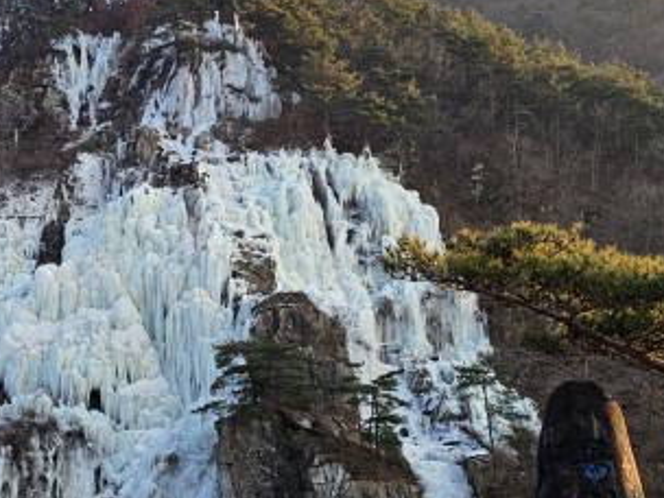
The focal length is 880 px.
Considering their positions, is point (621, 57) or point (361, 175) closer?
point (361, 175)

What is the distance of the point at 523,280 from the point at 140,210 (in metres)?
26.0

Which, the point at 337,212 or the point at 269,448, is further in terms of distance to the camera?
the point at 337,212

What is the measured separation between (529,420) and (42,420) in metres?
15.8

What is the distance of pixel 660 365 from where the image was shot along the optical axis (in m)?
9.00

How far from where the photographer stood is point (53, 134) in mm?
42814

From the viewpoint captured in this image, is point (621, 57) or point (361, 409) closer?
point (361, 409)

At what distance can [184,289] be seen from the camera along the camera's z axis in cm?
3061

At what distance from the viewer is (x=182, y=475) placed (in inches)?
1056

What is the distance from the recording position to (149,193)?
110ft

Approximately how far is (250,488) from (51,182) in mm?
18761

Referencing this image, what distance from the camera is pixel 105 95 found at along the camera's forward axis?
4450cm

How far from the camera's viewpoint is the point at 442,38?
5147 centimetres

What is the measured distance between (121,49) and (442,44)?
737 inches

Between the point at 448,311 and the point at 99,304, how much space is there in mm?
13043

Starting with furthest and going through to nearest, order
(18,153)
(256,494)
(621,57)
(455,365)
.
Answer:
(621,57)
(18,153)
(455,365)
(256,494)

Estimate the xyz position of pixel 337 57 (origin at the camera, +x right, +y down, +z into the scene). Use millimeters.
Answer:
(170, -9531, 45143)

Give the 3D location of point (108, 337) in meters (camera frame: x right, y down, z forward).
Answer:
(-7.49, 2.96, 28.82)

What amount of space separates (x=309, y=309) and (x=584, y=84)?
25439 millimetres

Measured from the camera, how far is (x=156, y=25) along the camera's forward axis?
45518 millimetres

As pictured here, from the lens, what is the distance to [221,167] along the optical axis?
36446mm

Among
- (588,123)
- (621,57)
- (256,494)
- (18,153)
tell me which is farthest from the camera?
(621,57)

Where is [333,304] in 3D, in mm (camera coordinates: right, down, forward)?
(-4, 2011, 31983)
